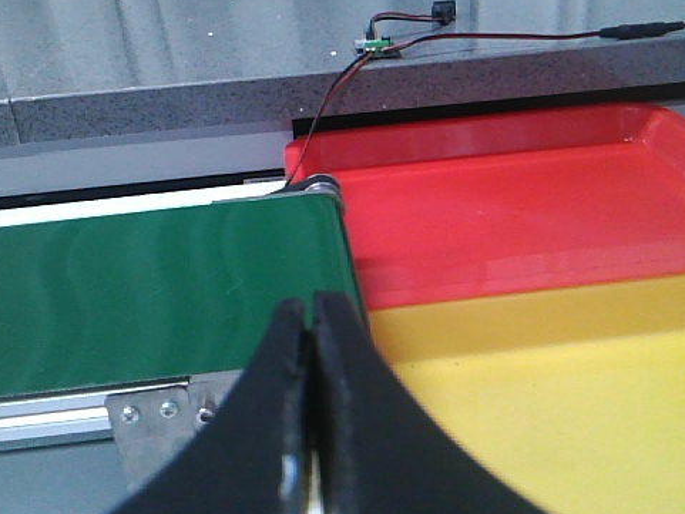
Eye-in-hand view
The lateral shift required before the jaws line up with the yellow tray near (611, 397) is 0.15 meters to the right.
The yellow tray sits 0.35 meters from the camera.
Aligning the fingers with the yellow tray, as seen in the wrist camera, takes a vertical move of 0.16 meters down.
